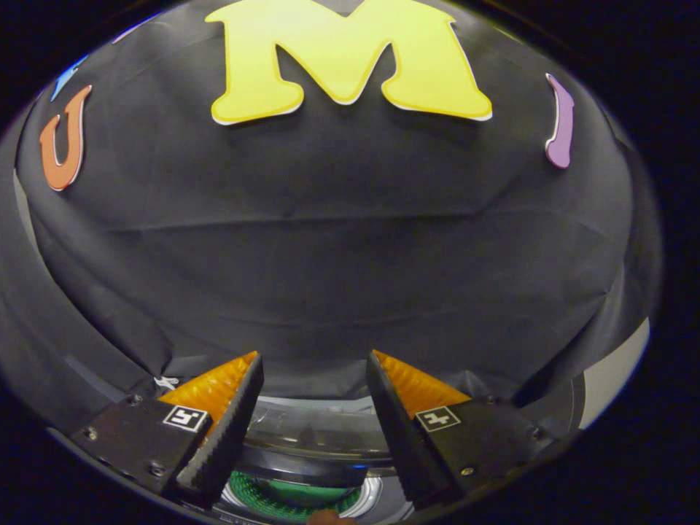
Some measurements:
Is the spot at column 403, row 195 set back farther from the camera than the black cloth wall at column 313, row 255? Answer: No
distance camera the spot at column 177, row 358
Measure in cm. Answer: 69.2 cm
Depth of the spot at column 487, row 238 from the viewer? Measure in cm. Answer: 39.5 cm
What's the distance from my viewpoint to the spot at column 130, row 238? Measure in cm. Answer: 32.9 cm
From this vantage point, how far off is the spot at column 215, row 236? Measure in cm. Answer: 35.3 cm
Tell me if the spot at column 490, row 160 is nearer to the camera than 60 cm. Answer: Yes
